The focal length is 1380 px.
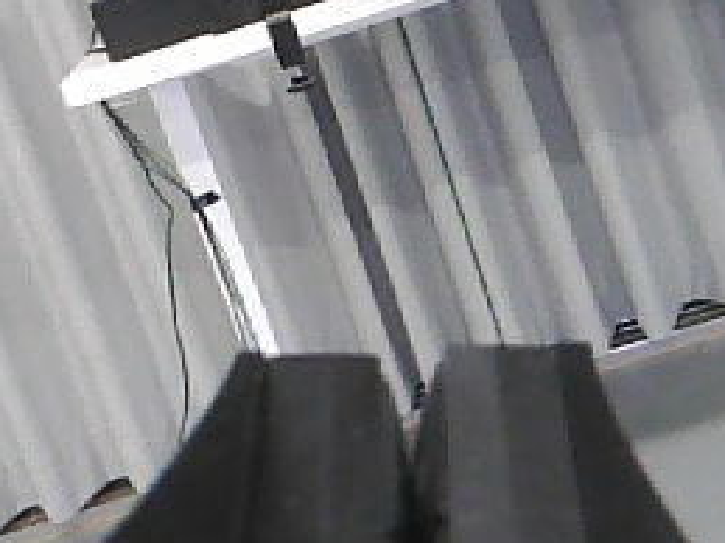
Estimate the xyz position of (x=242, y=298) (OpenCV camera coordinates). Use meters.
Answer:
(-0.159, 0.034, 1.855)

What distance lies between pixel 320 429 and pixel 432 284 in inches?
88.54

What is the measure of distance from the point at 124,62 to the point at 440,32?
0.77 meters

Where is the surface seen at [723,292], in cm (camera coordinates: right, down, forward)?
(61.4, 3.5, 235.5)

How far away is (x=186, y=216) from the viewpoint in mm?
2349

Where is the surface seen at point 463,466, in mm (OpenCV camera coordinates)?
(7, 13, 97)

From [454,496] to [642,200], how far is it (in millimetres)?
2260

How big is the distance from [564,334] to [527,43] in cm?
48.2

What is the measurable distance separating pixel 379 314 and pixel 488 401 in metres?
2.25

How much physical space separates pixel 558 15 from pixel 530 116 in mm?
173

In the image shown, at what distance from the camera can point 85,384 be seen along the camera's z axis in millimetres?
2442

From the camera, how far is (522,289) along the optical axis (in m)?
2.35

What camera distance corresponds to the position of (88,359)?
2391mm

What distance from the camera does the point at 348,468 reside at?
0.329 feet

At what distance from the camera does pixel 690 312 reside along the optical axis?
2.40 metres

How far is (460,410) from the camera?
4.05 inches

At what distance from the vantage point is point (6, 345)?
240.4cm

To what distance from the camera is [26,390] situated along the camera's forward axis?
7.985ft
